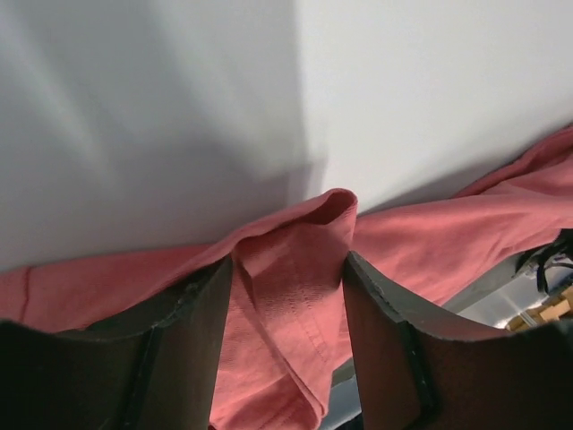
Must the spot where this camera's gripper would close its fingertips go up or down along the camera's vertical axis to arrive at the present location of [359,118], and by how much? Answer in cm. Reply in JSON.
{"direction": "up", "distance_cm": 5.6}

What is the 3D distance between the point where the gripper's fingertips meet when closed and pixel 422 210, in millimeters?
86

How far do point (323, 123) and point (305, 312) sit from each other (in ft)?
0.250

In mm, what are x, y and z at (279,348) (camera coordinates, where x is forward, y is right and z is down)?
(150, -4, 56)

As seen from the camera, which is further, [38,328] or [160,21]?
[38,328]

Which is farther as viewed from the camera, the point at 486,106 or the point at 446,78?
the point at 486,106

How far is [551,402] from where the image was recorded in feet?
0.119

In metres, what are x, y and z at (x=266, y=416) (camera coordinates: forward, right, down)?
(0.209, -0.014, 0.119)

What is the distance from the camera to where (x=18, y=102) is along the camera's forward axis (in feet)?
0.262

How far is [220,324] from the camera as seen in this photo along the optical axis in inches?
4.90

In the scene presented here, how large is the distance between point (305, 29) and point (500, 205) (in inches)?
6.24

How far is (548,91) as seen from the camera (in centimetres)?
18.5

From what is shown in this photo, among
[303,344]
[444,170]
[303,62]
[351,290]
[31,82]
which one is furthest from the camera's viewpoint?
[444,170]

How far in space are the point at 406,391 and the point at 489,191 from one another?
0.581 ft

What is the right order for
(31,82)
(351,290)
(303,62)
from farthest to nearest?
(351,290) > (303,62) > (31,82)

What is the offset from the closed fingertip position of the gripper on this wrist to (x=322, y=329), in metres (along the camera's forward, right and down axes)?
(0.007, 0.017, 0.032)

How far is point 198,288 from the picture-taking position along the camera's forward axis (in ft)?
0.332

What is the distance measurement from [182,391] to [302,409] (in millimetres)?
150

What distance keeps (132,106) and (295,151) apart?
0.191 ft

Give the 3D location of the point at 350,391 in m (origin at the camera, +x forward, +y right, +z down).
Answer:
(0.513, 0.090, 0.255)

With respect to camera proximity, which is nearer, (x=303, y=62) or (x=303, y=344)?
(x=303, y=62)

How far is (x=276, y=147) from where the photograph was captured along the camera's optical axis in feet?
0.409

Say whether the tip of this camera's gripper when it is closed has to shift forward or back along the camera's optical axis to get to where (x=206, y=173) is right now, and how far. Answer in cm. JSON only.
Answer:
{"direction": "back", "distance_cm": 3.1}

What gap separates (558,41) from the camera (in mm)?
158

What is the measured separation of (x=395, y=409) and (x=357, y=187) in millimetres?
105

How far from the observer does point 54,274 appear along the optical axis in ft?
0.372

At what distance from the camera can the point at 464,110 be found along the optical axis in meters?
0.161
